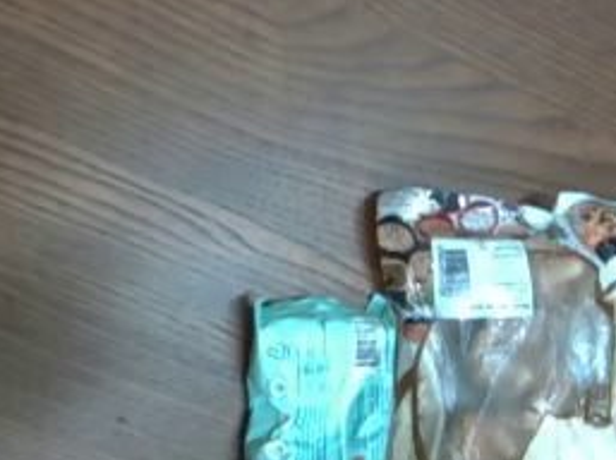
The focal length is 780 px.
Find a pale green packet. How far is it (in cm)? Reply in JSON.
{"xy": [324, 341], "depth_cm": 38.2}
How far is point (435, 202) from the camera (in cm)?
39.0
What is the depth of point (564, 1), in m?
0.423
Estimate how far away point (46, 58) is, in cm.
37.1
